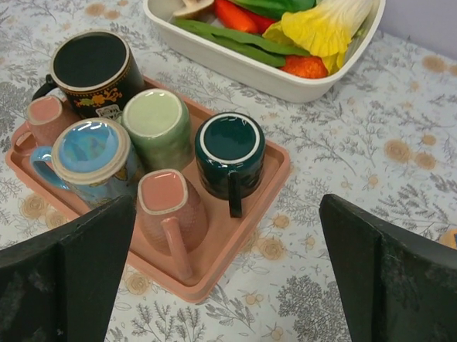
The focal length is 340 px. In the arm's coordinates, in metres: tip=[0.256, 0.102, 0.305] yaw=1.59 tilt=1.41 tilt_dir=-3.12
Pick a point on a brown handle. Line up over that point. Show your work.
Brown handle: pixel (169, 222)
Going straight down, the gripper lands at: (232, 300)
Gap right in the image: about -0.061 m
Gap up in the image: about 0.057 m
Image right, in the arm's axes = (cos(yaw), sin(yaw)) = (cos(1.59), sin(1.59)) = (-0.019, 1.000)
Image up, in the arm's axes = (-sin(yaw), cos(yaw)) = (-1.000, -0.019)
Move = gap right * image right + gap up * image up = -0.061 * (-0.019, 1.000) + 0.057 * (-1.000, -0.019) = (-0.056, -0.062) m
Goal = tip + move = (0.256, 0.102) + (-0.056, -0.062) = (0.200, 0.040) m
Length of the move = sqrt((-0.056)^2 + (-0.062)^2) = 0.084 m
Lined up before moving (within 0.02 m)? 0.084 >= 0.02, so no
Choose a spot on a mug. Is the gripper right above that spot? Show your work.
Mug: pixel (94, 75)
Going straight down, the gripper lands at: (232, 300)
Gap right in the image: about -0.164 m
Gap up in the image: about 0.238 m
Image right, in the arm's axes = (cos(yaw), sin(yaw)) = (cos(1.59), sin(1.59)) = (-0.019, 1.000)
Image up, in the arm's axes = (-sin(yaw), cos(yaw)) = (-1.000, -0.019)
Move = gap right * image right + gap up * image up = -0.164 * (-0.019, 1.000) + 0.238 * (-1.000, -0.019) = (-0.235, -0.169) m
Goal = tip + move = (0.256, 0.102) + (-0.235, -0.169) = (0.021, -0.067) m
Length of the move = sqrt((-0.235)^2 + (-0.169)^2) = 0.289 m
Lined up (within 0.02 m)? 0.289 >= 0.02, so no
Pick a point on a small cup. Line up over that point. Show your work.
Small cup: pixel (156, 122)
Going straight down, the gripper lands at: (232, 300)
Gap right in the image: about -0.087 m
Gap up in the image: about 0.185 m
Image right, in the arm's axes = (cos(yaw), sin(yaw)) = (cos(1.59), sin(1.59)) = (-0.019, 1.000)
Image up, in the arm's axes = (-sin(yaw), cos(yaw)) = (-1.000, -0.019)
Move = gap right * image right + gap up * image up = -0.087 * (-0.019, 1.000) + 0.185 * (-1.000, -0.019) = (-0.183, -0.091) m
Goal = tip + move = (0.256, 0.102) + (-0.183, -0.091) = (0.073, 0.011) m
Length of the move = sqrt((-0.183)^2 + (-0.091)^2) = 0.204 m
Lined up before moving (within 0.02 m)? 0.204 >= 0.02, so no
